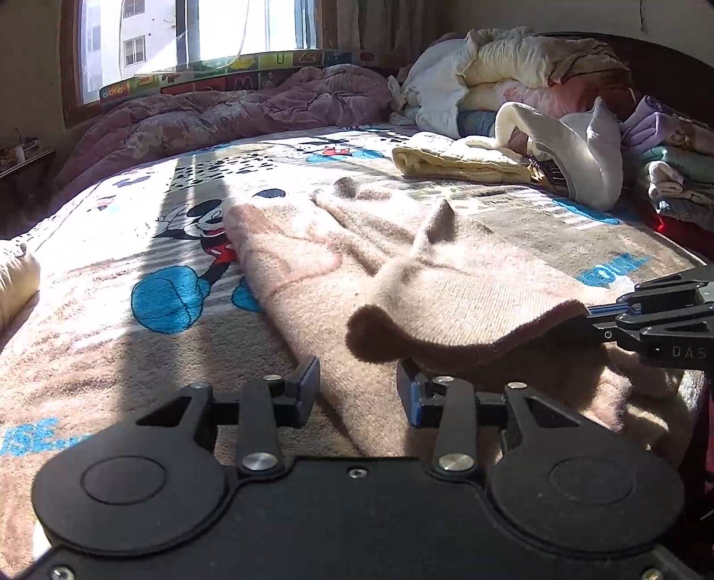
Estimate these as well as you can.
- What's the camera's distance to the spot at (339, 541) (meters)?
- 0.04m
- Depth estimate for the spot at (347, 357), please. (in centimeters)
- 18cm
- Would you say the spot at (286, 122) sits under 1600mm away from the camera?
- yes
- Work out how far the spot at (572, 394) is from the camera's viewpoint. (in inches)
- 6in
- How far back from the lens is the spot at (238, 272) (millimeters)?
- 299mm
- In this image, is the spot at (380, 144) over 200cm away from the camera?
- no
